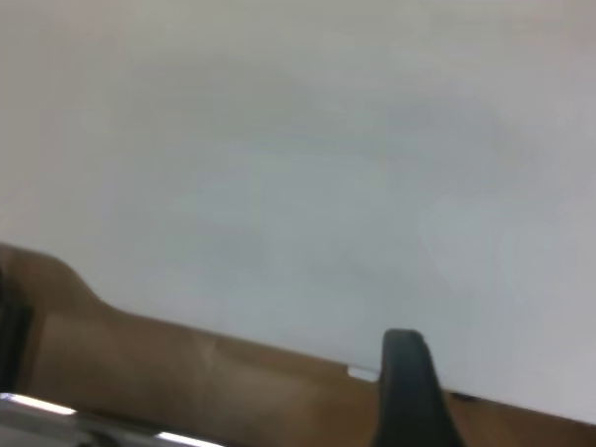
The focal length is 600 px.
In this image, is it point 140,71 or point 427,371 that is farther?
point 140,71

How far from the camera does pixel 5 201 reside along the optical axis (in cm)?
41.3

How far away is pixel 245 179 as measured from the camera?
1.376ft

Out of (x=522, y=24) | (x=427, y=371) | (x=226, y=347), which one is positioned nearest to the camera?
(x=427, y=371)

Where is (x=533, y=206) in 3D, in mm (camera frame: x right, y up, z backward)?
(162, 12, -419)

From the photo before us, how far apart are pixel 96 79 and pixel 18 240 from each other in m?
0.13

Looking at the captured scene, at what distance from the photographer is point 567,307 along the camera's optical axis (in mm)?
403

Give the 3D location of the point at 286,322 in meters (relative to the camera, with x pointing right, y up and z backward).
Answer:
(-0.008, -0.066, -0.397)

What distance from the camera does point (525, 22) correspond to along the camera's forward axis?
45.2 centimetres

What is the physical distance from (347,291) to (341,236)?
1.50 inches

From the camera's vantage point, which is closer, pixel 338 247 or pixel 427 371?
pixel 427 371

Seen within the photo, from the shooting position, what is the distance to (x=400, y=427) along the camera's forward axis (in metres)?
0.09

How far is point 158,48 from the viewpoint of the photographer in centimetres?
44.2

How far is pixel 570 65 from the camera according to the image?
444 mm

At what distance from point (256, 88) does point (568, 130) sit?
224 millimetres

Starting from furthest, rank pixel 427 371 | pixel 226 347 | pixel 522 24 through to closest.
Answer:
1. pixel 522 24
2. pixel 226 347
3. pixel 427 371

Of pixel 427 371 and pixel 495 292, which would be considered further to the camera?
pixel 495 292

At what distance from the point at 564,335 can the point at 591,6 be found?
0.810 feet

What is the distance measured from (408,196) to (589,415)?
182mm

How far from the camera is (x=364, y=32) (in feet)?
1.47

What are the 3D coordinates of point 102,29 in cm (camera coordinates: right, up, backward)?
(-14.5, 14.4, -44.5)

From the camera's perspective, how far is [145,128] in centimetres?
42.7

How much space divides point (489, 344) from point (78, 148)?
1.019 ft
